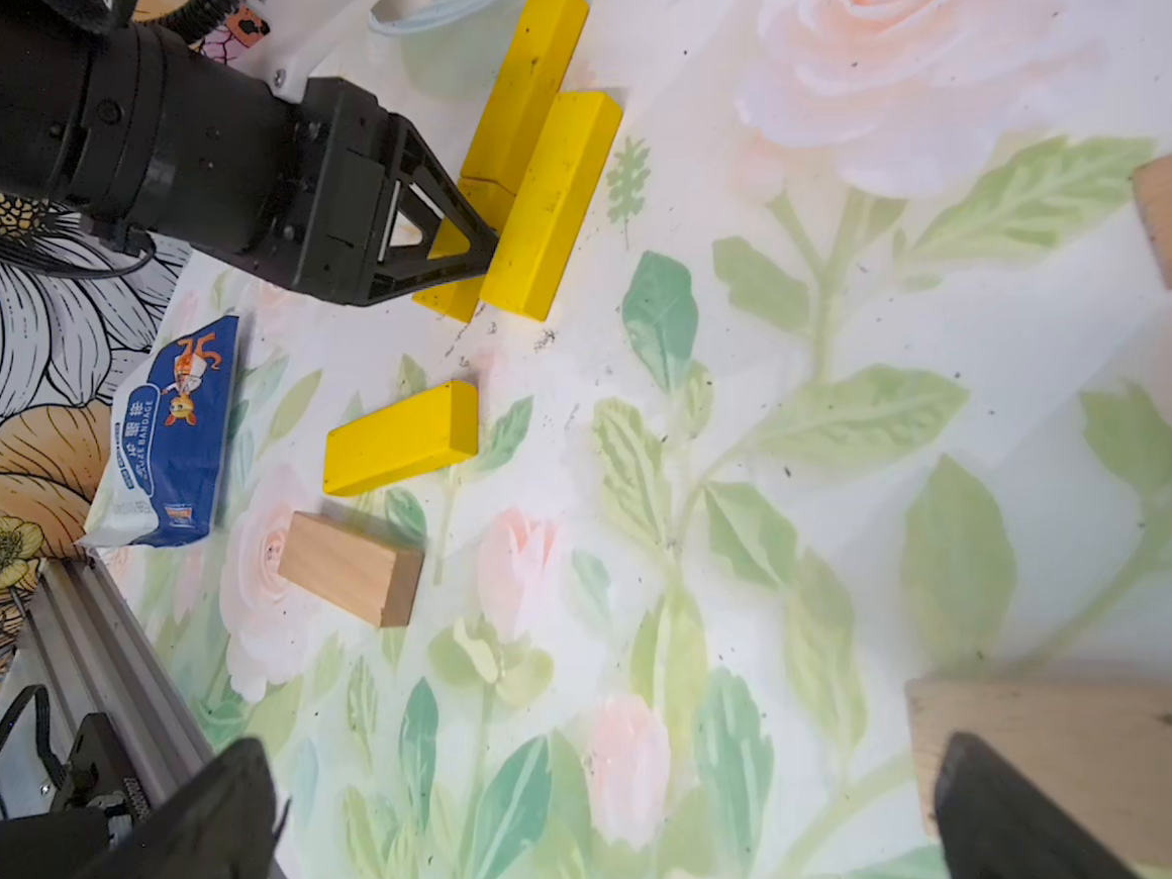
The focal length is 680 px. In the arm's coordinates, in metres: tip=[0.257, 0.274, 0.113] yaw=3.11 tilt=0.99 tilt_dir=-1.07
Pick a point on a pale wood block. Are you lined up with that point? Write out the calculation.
Pale wood block: pixel (1141, 757)
Where the gripper would land if lowered straight down: (862, 702)
Gap right in the image ~ 0.057 m
Gap up in the image ~ -0.004 m
Image right, in the arm's axes = (cos(yaw), sin(yaw)) = (cos(3.11), sin(3.11)) = (-1.000, 0.032)
Image up, in the arm's axes = (-sin(yaw), cos(yaw)) = (-0.032, -1.000)
Move = gap right * image right + gap up * image up = 0.057 * (-1.000, 0.032) + (-0.004) * (-0.032, -1.000) = (-0.057, 0.006) m
Goal = tip + move = (0.257, 0.274) + (-0.057, 0.006) = (0.200, 0.280) m
Distance to move = sqrt((-0.057)**2 + 0.006**2) = 0.057 m
Lined up (within 0.02 m)? 0.057 >= 0.02, so no
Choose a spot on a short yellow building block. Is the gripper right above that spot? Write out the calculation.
Short yellow building block: pixel (413, 436)
Where the gripper would land if lowered straight down: (862, 702)
Gap right in the image ~ -0.177 m
Gap up in the image ~ 0.089 m
Image right, in the arm's axes = (cos(yaw), sin(yaw)) = (cos(3.11), sin(3.11)) = (-1.000, 0.032)
Image up, in the arm's axes = (-sin(yaw), cos(yaw)) = (-0.032, -1.000)
Move = gap right * image right + gap up * image up = -0.177 * (-1.000, 0.032) + 0.089 * (-0.032, -1.000) = (0.174, -0.095) m
Goal = tip + move = (0.257, 0.274) + (0.174, -0.095) = (0.431, 0.179) m
Distance to move = sqrt(0.174**2 + (-0.095)**2) = 0.198 m
Lined up (within 0.02 m)? 0.198 >= 0.02, so no
